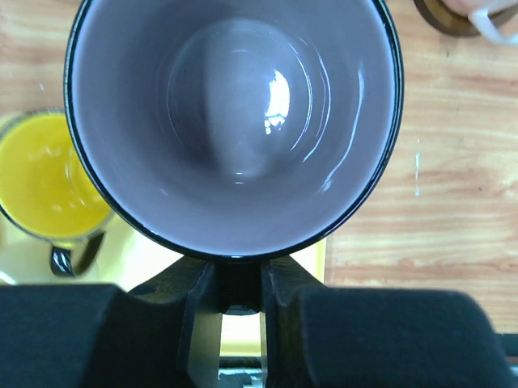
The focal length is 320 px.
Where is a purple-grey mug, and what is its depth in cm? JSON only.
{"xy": [235, 123], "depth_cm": 13.2}
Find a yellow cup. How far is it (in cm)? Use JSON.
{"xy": [51, 200], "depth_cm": 24.6}
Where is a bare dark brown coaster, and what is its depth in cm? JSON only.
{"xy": [439, 16], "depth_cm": 28.2}
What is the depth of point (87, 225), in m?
0.222
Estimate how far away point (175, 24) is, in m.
0.110
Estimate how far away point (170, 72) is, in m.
0.121
